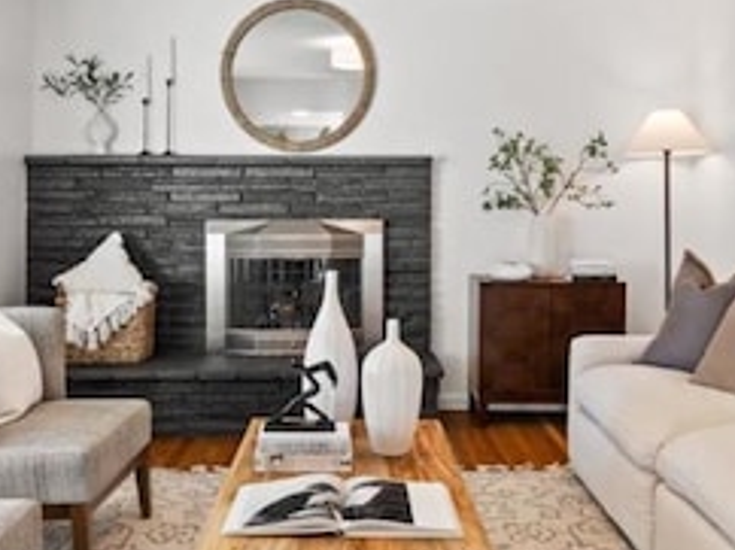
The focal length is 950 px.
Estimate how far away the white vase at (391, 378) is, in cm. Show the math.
Endpoints: (391, 318), (391, 457)
True size ≈ 39.1 cm
Size in pixels = 457 - 318 = 139 px
Depth = focal length × true size / size in pixels = 950 × 39.1 / 139 = 267.2 cm
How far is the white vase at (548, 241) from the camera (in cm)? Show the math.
Endpoints: (548, 213), (548, 278)
True size ≈ 34.9 cm
Size in pixels = 278 - 213 = 65 px
Depth = focal length × true size / size in pixels = 950 × 34.9 / 65 = 510.1 cm
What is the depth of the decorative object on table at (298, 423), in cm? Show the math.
Endpoints: (303, 363), (303, 470)
True size ≈ 28.9 cm
Size in pixels = 470 - 363 = 107 px
Depth = focal length × true size / size in pixels = 950 × 28.9 / 107 = 256.6 cm
